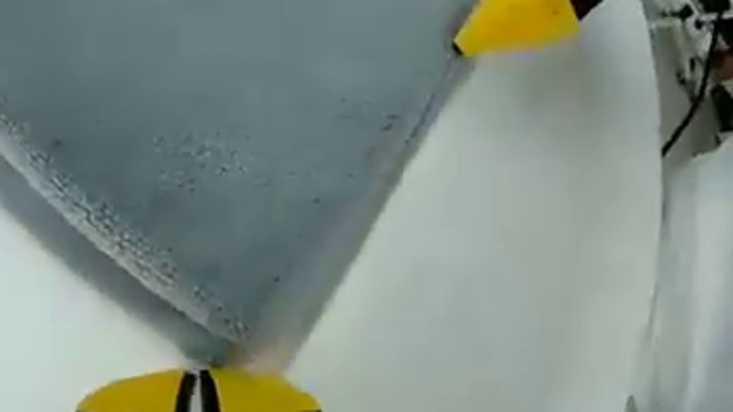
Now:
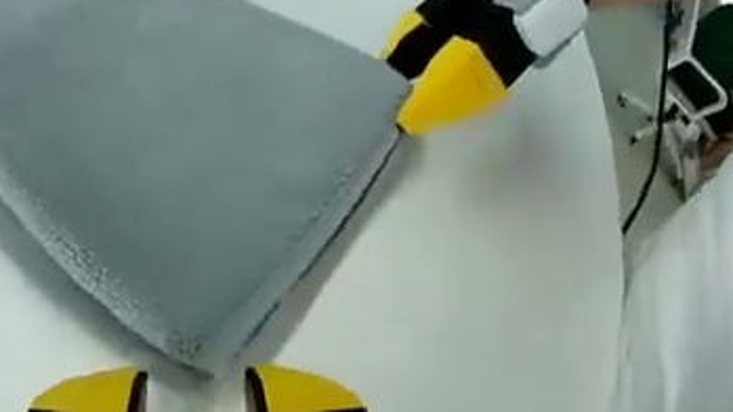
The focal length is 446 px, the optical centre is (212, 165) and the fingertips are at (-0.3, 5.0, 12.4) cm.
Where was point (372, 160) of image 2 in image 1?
[428, 85]
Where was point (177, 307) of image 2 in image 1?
[220, 275]
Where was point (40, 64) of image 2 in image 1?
out of view
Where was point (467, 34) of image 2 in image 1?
out of view
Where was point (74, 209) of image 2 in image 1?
[82, 156]
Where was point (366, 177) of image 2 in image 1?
[422, 104]
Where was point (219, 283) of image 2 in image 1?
[267, 232]
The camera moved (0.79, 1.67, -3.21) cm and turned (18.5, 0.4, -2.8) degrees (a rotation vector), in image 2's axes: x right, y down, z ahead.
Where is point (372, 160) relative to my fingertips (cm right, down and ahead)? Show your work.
In image 1: (428, 85)
Lens distortion: too large to triangulate
Depth ≈ 18.2 cm
Right of the camera ≈ 6.8 cm
Down from the camera ≈ -0.2 cm
From the fingertips = (right, down, depth) − fingertips = (6.8, -0.2, 18.2) − (-0.3, 5.0, 12.4) = (7.1, -5.2, 5.8) cm
Between the fingers? no
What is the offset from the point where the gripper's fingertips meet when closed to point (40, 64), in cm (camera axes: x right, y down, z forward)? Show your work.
In image 1: out of view, so can't triangulate
Depth ≈ 20.8 cm
Right of the camera ≈ -8.6 cm
Down from the camera ≈ -5.1 cm
From the fingertips = (right, down, depth) − fingertips = (-8.6, -5.1, 20.8) − (-0.3, 5.0, 12.4) = (-8.3, -10.1, 8.4) cm
Between the fingers? no
